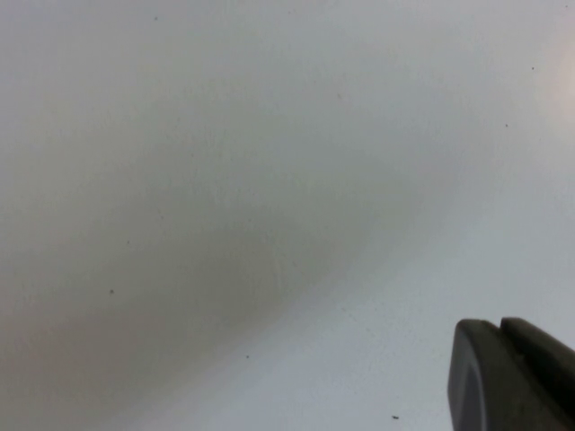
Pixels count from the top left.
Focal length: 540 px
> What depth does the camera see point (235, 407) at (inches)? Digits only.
5.4
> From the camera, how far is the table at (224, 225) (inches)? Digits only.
5.7
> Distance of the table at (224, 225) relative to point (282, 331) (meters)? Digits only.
0.032
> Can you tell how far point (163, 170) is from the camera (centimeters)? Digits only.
14.2
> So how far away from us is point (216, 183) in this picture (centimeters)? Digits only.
14.7
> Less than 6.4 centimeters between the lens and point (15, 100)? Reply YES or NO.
NO
